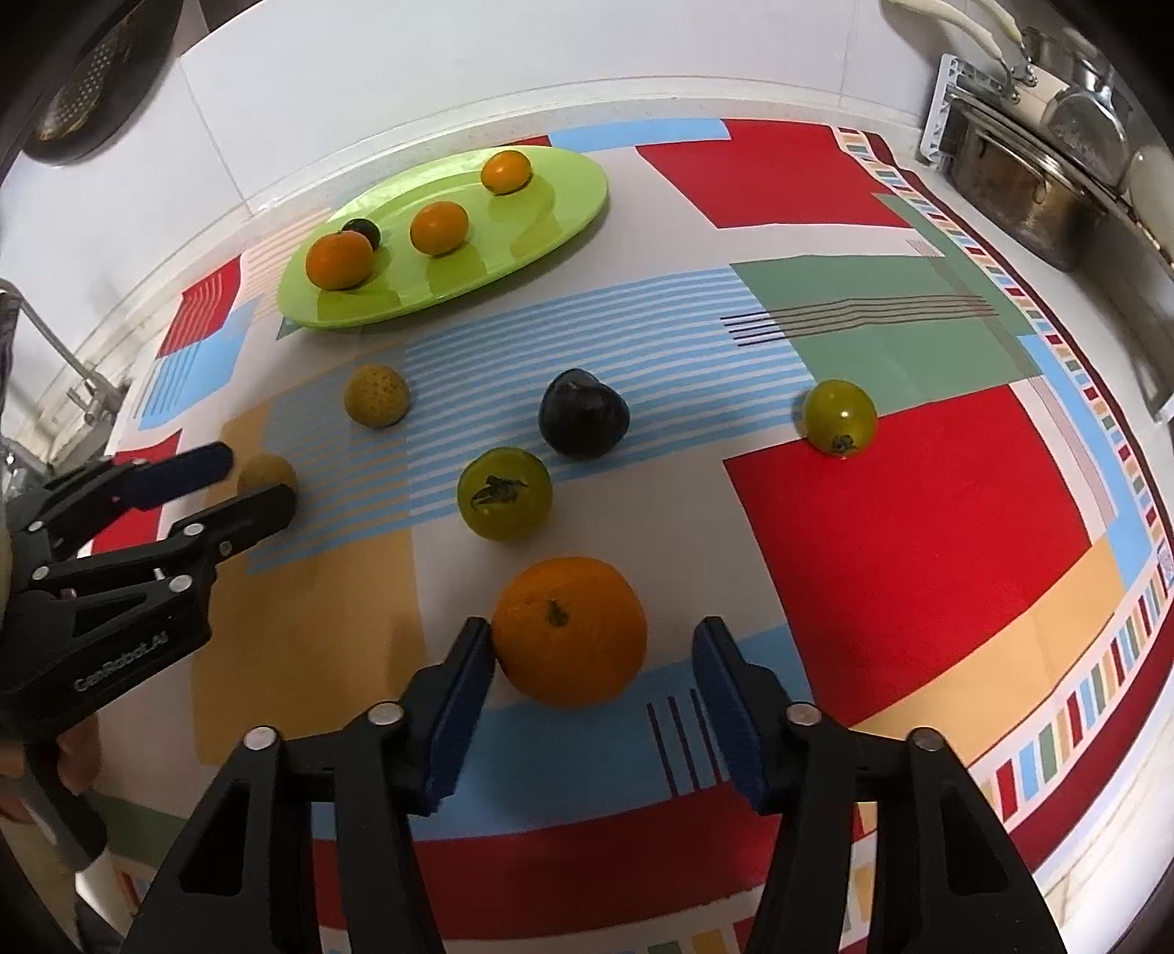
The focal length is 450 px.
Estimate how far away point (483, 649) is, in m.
0.103
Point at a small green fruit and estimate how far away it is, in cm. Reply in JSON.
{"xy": [839, 417], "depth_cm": 13.3}
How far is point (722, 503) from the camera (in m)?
0.145
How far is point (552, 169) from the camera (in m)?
0.243
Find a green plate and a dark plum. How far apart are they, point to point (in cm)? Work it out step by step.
Green plate: pixel (573, 199), depth: about 21.9 cm
Dark plum: pixel (584, 413), depth: about 13.8 cm
Offset across the image: about 14.9 cm
Depth offset = 21.9 - 13.8 = 8.1 cm
Straight-line distance = sqrt(offset across the image^2 + depth offset^2) = sqrt(14.9^2 + 8.1^2) = 17.0 cm
